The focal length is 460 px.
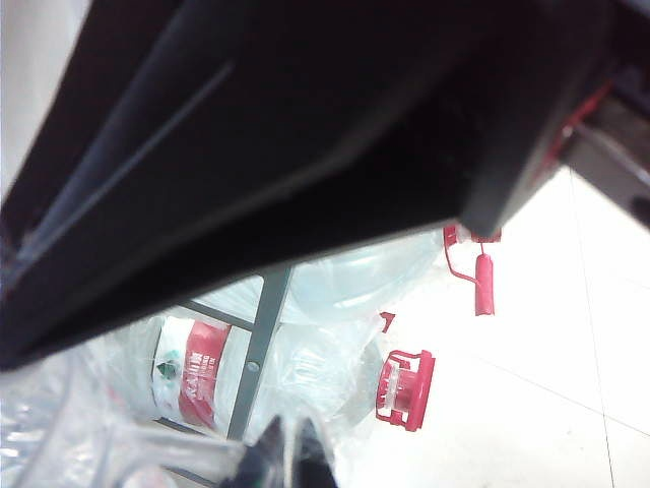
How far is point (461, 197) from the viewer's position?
0.07 m

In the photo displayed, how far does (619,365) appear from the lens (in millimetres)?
1054

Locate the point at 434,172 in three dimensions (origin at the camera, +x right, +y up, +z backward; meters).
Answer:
(0.016, 0.012, -0.074)

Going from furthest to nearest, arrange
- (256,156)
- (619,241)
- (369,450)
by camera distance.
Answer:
(619,241)
(369,450)
(256,156)

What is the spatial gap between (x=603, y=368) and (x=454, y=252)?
78.9 centimetres

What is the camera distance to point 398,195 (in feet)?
0.24

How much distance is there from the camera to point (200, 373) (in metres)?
0.58

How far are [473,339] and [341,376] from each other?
0.52m

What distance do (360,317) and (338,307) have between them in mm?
38

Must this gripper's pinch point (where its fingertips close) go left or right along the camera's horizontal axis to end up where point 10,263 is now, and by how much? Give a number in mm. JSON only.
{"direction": "left", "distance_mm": 35}

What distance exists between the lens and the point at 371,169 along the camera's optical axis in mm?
73

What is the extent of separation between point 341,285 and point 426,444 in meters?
0.54

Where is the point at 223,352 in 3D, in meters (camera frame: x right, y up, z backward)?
(-0.137, -0.134, -0.576)

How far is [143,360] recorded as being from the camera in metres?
0.59

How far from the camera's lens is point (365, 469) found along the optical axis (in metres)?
0.76

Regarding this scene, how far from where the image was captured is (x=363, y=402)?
2.021 feet

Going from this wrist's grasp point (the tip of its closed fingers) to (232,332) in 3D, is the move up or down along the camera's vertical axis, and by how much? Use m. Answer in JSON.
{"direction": "down", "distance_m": 0.073}

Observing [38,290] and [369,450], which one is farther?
[369,450]

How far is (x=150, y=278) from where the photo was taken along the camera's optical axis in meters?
0.07

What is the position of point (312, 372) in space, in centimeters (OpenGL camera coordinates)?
(-2.6, -15.8, -57.1)

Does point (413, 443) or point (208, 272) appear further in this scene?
point (413, 443)

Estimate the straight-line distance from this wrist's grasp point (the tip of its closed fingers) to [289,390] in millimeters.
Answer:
491

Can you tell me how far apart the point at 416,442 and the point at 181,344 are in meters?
0.46

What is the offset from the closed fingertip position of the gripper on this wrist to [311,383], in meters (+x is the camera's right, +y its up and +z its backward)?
(-0.018, -0.133, -0.473)

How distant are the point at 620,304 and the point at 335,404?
0.98 m

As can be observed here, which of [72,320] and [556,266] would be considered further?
[556,266]

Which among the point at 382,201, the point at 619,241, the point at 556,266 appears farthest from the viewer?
the point at 619,241
